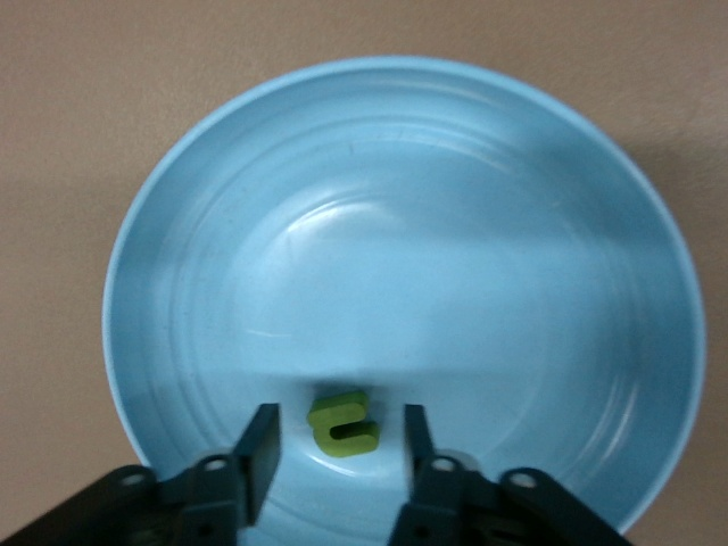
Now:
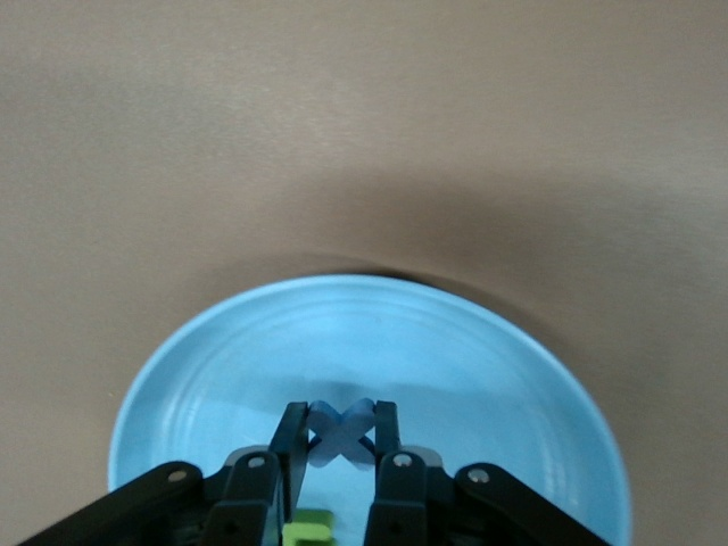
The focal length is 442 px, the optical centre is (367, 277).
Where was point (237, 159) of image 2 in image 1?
[156, 16]
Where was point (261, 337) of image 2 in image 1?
[230, 202]
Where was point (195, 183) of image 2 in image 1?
[122, 59]
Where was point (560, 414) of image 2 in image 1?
[581, 185]
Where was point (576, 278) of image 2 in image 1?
[559, 30]
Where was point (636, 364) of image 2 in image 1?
[660, 115]
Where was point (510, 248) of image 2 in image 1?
[473, 19]
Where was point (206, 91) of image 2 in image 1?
out of view
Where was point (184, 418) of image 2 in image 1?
[179, 321]
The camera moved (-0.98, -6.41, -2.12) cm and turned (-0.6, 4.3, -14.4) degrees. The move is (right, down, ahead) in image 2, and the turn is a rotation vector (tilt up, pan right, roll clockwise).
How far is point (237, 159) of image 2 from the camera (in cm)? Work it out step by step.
Same point in image 1: (156, 16)
Lens distortion: small
Without the rotation = (156, 16) rotated by (0.6, -4.3, 14.4) degrees = (189, -50)
Shift in y = -50 - 159 = -209 px
Pixels from centre = -50 - 277 = -327 px
Depth = (focal length * move down - pixels from centre * move ahead) / shift = (442 * (-6.41) - (-327) * (-2.12)) / (-209) = (-2833.22 - 693.24) / (-209) = -3526.46 / (-209) = 16.9 cm
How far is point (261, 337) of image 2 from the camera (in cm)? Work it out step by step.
Same point in image 1: (230, 202)
Lens distortion: small
Without the rotation = (230, 202) rotated by (0.6, -4.3, 14.4) degrees = (217, 159)
Shift in y = 159 - 337 = -178 px
Pixels from centre = 159 - 277 = -118 px
Depth = (focal length * move down - pixels from centre * move ahead) / shift = (442 * (-6.41) - (-118) * (-2.12)) / (-178) = (-2833.22 - 250.16) / (-178) = -3083.38 / (-178) = 17.3 cm
